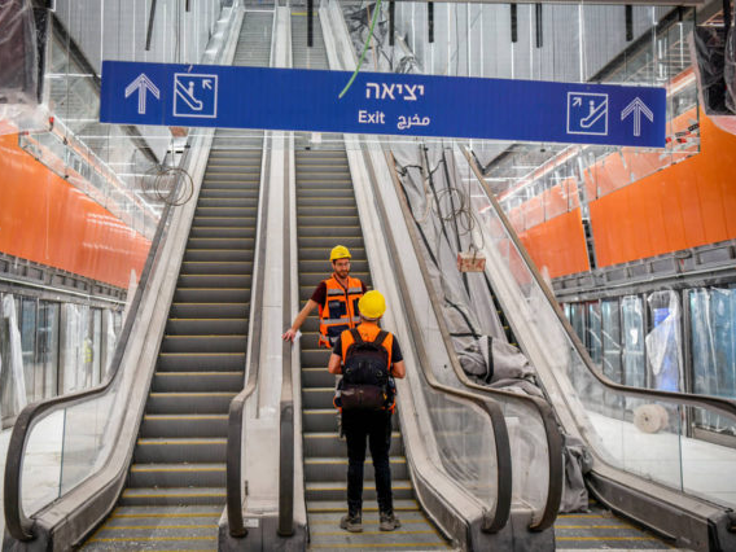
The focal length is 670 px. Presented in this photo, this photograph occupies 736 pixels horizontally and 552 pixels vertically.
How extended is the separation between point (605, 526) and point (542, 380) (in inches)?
74.3

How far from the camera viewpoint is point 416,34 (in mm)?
15684

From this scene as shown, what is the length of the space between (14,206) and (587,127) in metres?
6.81

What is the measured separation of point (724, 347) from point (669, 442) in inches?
190

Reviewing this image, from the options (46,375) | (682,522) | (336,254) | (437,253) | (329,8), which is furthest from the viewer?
(329,8)

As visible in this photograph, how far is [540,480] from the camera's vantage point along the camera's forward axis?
4.28 m

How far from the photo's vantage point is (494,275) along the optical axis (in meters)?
8.21

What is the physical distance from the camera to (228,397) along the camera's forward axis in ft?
19.8

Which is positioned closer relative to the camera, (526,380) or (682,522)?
(682,522)

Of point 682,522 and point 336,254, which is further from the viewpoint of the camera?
point 336,254

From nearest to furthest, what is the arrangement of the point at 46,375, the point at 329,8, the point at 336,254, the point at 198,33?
the point at 336,254 < the point at 46,375 < the point at 198,33 < the point at 329,8

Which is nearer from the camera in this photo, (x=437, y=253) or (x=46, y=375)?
(x=437, y=253)

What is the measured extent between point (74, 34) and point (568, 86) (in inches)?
275

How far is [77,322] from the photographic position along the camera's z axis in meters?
11.6

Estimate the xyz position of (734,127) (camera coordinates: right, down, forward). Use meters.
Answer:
(3.03, -1.23, 5.63)

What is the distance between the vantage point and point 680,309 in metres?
9.43

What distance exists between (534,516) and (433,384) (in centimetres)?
126

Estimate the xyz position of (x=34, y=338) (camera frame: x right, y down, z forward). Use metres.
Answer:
(-5.00, 0.94, 9.96)

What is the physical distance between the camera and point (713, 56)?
5.60 metres

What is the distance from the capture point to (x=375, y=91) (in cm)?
654

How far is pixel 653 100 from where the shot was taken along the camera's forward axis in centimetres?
685

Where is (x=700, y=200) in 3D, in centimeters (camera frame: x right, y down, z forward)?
(405, -93, 828)

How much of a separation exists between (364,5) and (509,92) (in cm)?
1459
